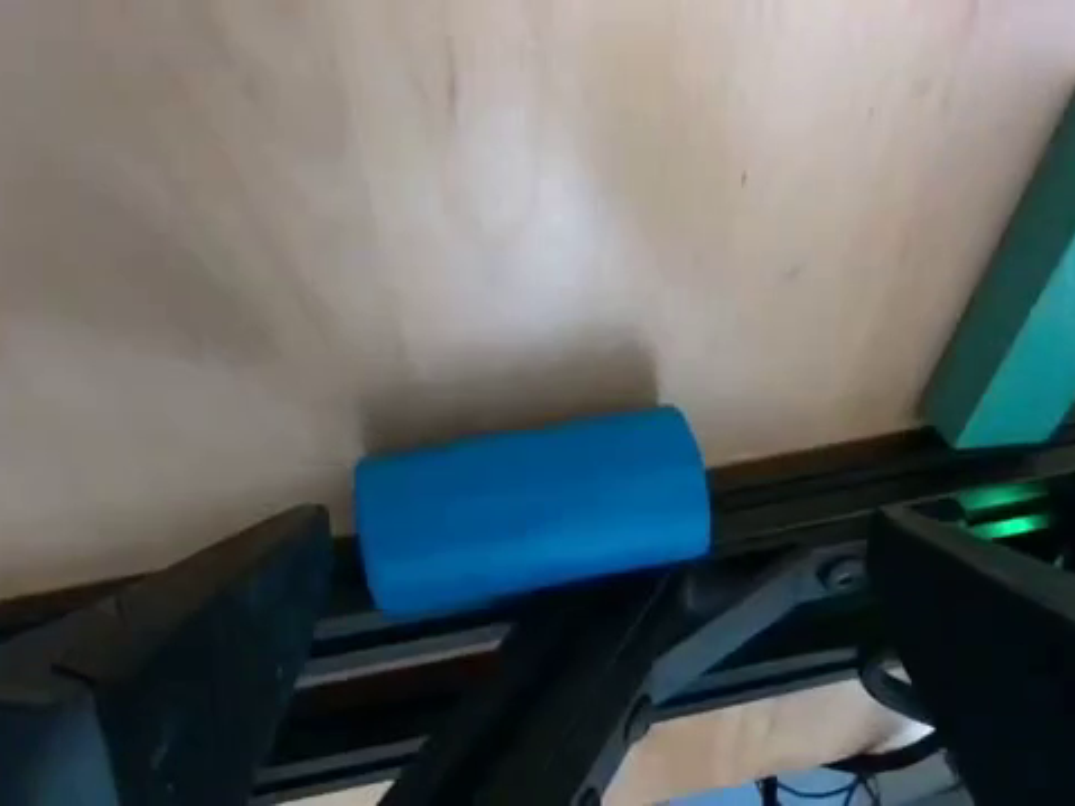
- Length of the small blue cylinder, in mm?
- 61 millimeters
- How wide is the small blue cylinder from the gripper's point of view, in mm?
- 28 millimeters
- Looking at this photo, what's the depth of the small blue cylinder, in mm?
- 125 millimeters
